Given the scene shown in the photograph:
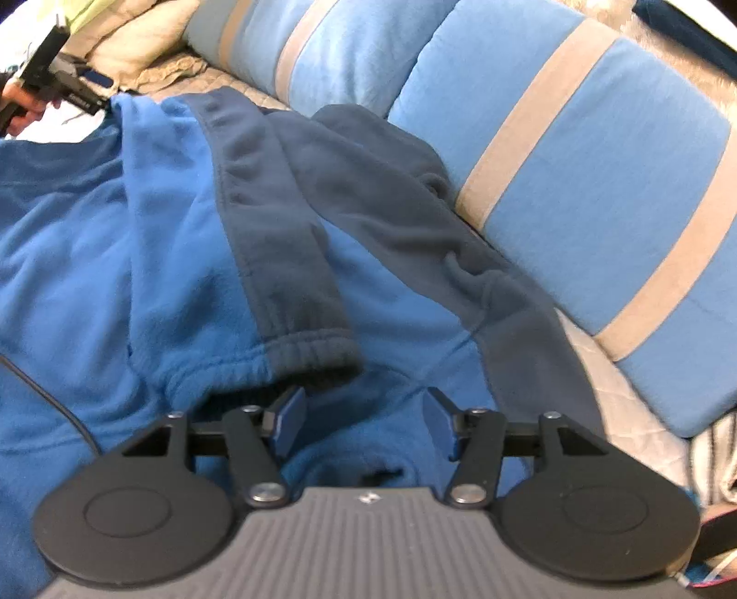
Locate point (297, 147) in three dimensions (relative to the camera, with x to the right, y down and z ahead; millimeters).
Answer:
(-73, -176, 336)

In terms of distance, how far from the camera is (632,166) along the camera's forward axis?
24.1 centimetres

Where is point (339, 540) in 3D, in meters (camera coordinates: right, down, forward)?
(-0.004, 0.036, 0.044)

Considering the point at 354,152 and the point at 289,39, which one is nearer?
the point at 354,152

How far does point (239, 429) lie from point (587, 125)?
15.16 inches

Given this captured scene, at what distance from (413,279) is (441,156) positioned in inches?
8.05

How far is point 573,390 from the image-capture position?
22.6 cm

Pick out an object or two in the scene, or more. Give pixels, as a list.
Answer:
- thin black cable (49, 396)

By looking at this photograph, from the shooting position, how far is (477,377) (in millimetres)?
227

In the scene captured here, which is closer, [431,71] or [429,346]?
[429,346]

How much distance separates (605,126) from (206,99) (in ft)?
1.56

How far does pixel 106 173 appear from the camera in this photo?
257mm

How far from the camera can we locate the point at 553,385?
0.751ft

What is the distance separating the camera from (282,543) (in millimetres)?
43

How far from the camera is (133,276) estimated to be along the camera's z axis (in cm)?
18.9

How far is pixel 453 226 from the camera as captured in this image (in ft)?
1.06

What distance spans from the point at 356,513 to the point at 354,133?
0.40 meters

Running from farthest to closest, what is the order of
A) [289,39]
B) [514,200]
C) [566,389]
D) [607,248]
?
[289,39], [514,200], [607,248], [566,389]
